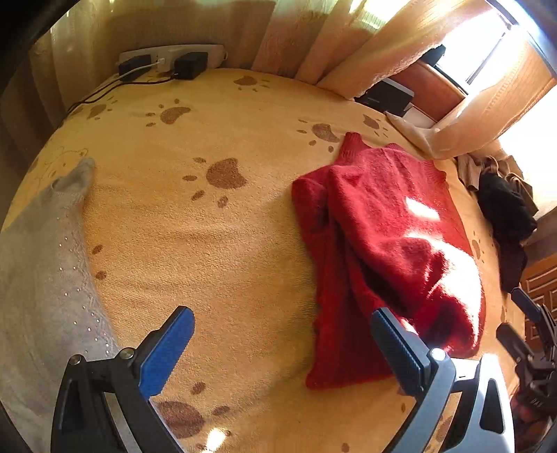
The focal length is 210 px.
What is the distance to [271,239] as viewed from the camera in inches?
7.44

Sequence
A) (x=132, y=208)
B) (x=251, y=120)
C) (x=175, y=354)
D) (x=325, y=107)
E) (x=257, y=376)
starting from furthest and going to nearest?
(x=325, y=107) > (x=251, y=120) > (x=132, y=208) > (x=257, y=376) > (x=175, y=354)

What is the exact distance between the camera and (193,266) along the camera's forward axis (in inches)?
6.44

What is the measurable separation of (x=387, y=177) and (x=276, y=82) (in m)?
0.27

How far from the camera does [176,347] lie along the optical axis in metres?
0.08

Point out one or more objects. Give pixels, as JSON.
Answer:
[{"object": "grey knitted garment", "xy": [38, 265]}]

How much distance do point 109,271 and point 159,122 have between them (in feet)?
0.64

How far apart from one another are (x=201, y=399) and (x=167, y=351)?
86 millimetres

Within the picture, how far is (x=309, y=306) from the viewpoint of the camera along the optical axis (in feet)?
0.57

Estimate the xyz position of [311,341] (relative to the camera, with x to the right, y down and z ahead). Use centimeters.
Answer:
(2.5, 7.9, 16.3)

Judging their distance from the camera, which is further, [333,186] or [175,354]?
[333,186]

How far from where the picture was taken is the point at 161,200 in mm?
177

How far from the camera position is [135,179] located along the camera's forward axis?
17.7cm

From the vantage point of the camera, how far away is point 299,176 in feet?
0.71

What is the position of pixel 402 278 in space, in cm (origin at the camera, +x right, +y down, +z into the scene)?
(8.1, 2.3, 12.5)

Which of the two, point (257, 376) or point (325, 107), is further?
point (325, 107)

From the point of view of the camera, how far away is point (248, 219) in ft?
0.63

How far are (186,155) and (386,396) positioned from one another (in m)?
0.33
